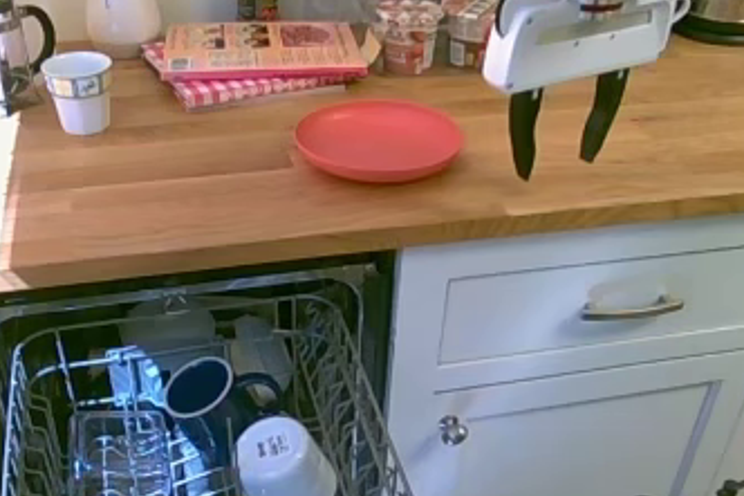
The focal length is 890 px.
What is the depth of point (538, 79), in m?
0.798
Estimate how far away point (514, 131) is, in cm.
85.3
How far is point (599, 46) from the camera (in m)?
0.810
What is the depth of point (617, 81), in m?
0.856
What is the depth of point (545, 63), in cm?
79.2
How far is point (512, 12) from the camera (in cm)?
75.8
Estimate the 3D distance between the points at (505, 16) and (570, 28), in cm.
6.8
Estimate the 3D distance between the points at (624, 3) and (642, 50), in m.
0.060
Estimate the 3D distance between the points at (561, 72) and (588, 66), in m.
0.031
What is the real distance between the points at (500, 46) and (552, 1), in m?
0.056
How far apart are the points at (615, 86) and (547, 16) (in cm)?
13.4
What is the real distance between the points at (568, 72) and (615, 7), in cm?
6.5
